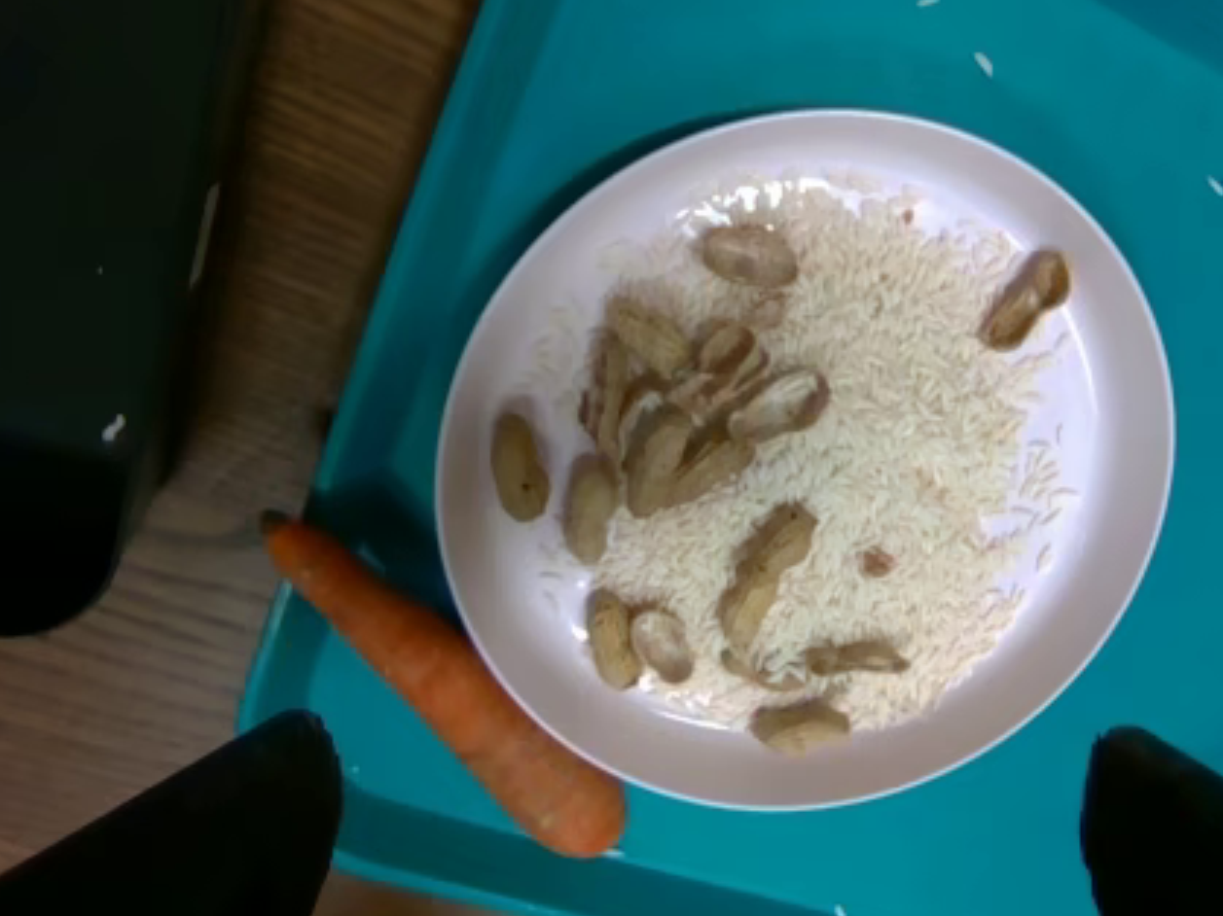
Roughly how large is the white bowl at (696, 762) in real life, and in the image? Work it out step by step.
Real size ≈ 18.3 cm
Edge pixels: (542, 722), (1066, 198)
Size in the image = √((1066 − 542)² + (722 − 198)²) = 741 px
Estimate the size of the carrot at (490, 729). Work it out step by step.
Real size ≈ 12.4 cm
Edge pixels: (265, 516), (612, 845)
Size in the image = √((612 − 265)² + (845 − 516)²) = 478 px
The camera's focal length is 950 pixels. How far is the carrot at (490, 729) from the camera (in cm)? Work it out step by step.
Depth = focal length × real size ÷ size in the image = 950 × 12.4 ÷ 478 = 24.6 cm
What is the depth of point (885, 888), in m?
0.306
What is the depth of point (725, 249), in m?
0.225
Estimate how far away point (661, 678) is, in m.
0.259
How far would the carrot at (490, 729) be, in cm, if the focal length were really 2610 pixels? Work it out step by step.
Depth = focal length × real size ÷ size in the image = 2610 × 12.4 ÷ 478 = 67.7 cm
